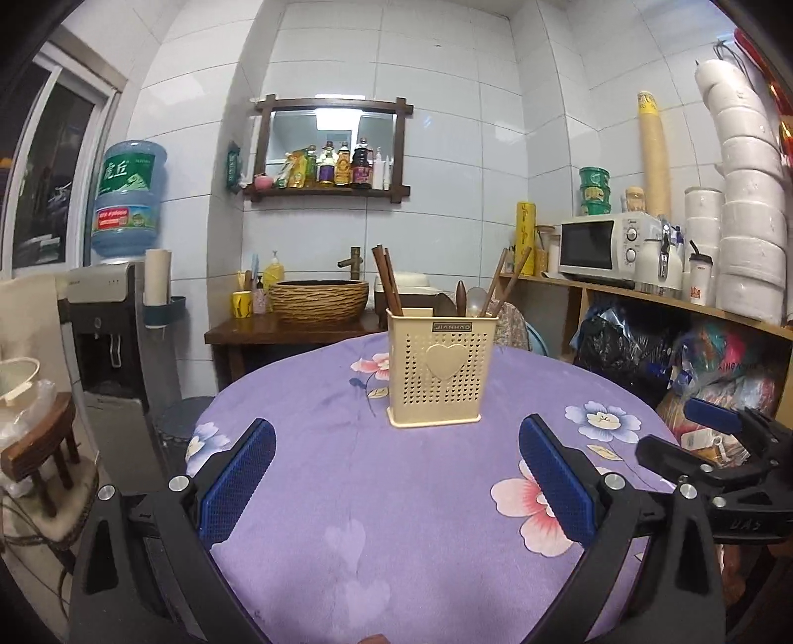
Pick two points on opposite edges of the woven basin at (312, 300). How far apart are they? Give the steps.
Physical size: about 32.7 cm
Edge pixels: (272, 302), (366, 302)
Size in pixels = 366 - 272 = 94 px
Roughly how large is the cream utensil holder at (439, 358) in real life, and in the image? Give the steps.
Physical size: about 13.3 cm
Edge pixels: (389, 368), (488, 367)
Size in pixels = sqrt((488 - 389)^2 + (368 - 367)^2) = 99 px
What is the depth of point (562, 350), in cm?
124.7
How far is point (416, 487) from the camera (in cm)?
27.8
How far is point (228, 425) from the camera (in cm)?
35.2
